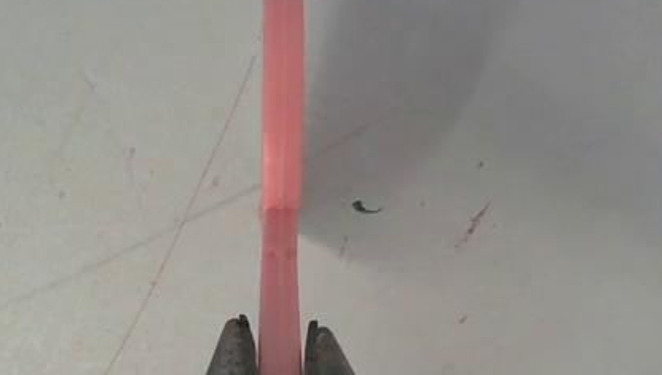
**Question:** What's the 3D distance the spot at <256, 78> to the spot at <441, 19>, in millimeters? No need to be exact. Write numbers in words.
**Answer:** Eighty-one millimetres

**Question:** How far is the spot at <380, 131> from me, looking through this camera, in millimeters? No need to be exact. Write numbers in words.
**Answer:** Two hundred ninety-five millimetres

**Question:** What depth would a depth sensor at the camera report for the spot at <96, 58>, in millimeters? No need to be exact. Write numbers in words.
**Answer:** Three hundred millimetres

**Question:** For this image, determine the depth of the spot at <441, 19>. Report lengths in millimeters. No need to be exact. Write numbers in words.
**Answer:** Two hundred ninety-seven millimetres

**Question:** Give me the direct distance from the spot at <96, 58> to the spot at <421, 43>. Report lengths in millimeters. No need to be exact. Write numbers in words.
**Answer:** One hundred thirty-nine millimetres

**Question:** What's the depth of the spot at <421, 43> in this frame, in millimeters? No need to be exact. Write numbers in words.
**Answer:** Two hundred ninety-seven millimetres

